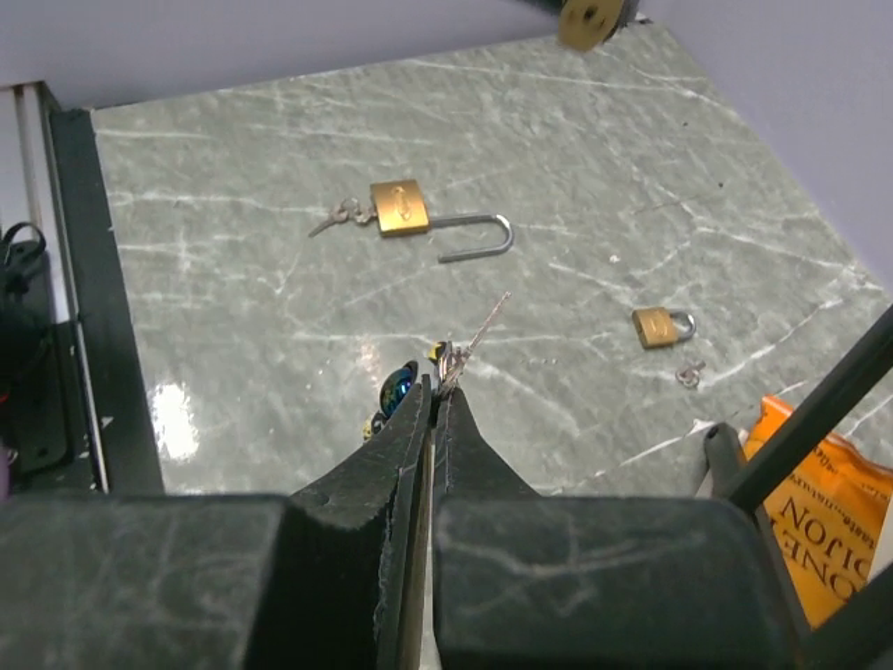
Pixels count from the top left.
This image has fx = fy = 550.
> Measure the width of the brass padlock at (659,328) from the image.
3.6 centimetres.
